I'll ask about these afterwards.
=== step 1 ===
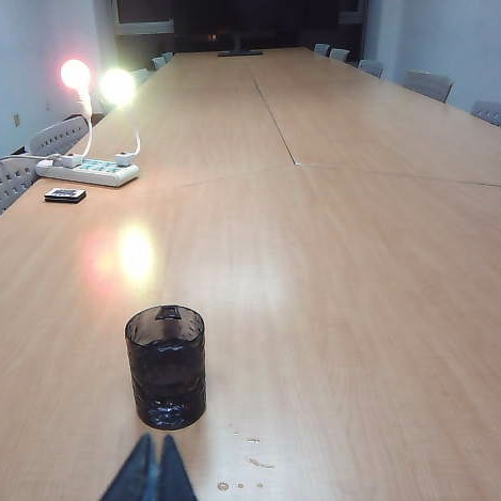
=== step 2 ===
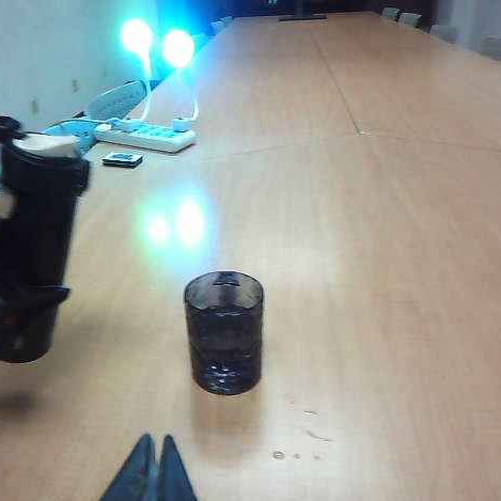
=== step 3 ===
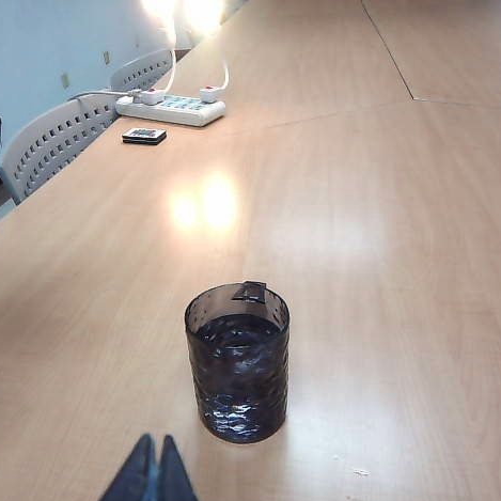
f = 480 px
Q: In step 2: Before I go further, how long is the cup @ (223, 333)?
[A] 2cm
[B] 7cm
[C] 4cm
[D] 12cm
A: [D]
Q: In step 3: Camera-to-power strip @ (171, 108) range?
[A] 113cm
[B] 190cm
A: [A]
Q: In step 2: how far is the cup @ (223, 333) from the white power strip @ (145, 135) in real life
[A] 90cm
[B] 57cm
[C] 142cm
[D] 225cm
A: [A]
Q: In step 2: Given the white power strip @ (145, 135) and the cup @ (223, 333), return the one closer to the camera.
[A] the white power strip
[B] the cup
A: [B]
